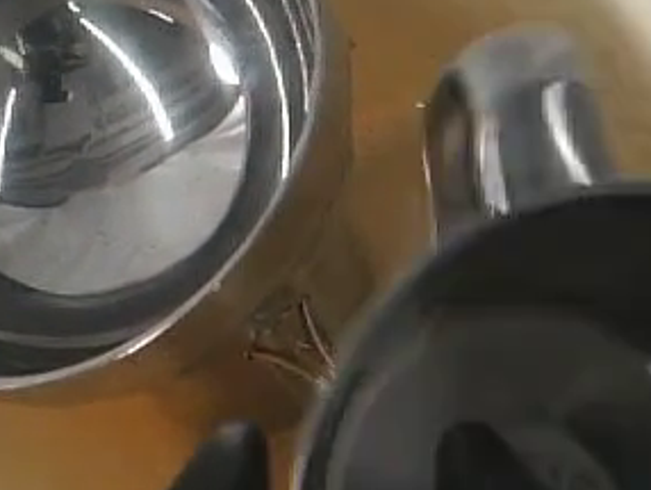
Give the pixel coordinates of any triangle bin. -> The camera can't see the triangle bin from here.
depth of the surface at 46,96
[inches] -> Roughly 10.1 inches
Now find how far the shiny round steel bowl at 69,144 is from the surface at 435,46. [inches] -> Roughly 5.0 inches
